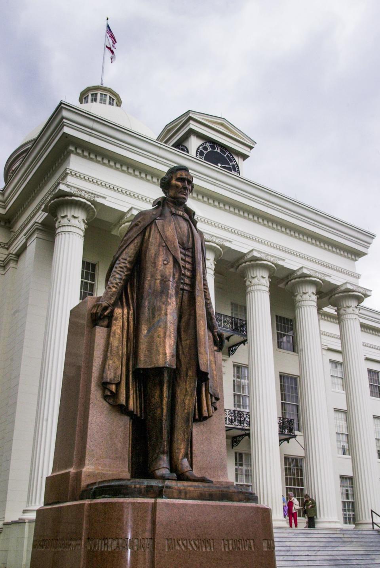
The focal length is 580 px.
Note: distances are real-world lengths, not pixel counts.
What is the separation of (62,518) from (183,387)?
146cm

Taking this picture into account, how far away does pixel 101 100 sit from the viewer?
37.4m

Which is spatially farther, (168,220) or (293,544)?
(293,544)

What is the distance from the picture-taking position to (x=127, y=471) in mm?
4891

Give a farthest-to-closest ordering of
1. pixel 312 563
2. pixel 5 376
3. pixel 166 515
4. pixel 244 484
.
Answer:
pixel 244 484 → pixel 5 376 → pixel 312 563 → pixel 166 515

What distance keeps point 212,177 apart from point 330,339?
14942mm

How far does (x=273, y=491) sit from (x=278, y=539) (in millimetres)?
3507

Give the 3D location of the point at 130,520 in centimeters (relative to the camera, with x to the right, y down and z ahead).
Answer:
(-41, 164, 400)

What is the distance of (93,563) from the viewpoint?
158 inches

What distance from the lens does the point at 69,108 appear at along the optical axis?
1984 centimetres

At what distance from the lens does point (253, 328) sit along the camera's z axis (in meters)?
23.4

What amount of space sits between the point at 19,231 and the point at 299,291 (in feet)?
40.5

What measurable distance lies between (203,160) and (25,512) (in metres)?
14.7

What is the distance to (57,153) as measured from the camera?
2091cm

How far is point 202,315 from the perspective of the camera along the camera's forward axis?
5.38 metres

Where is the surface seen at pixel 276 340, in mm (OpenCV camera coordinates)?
(4360, 2850, 28891)

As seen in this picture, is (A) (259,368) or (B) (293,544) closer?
(B) (293,544)

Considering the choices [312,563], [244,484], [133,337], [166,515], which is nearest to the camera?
[166,515]

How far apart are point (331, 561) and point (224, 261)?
12724 mm

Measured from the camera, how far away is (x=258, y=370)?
22.6m

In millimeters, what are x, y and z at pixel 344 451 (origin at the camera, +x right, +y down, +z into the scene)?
(8331, 9012, 30953)

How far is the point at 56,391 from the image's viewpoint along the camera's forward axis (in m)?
17.2
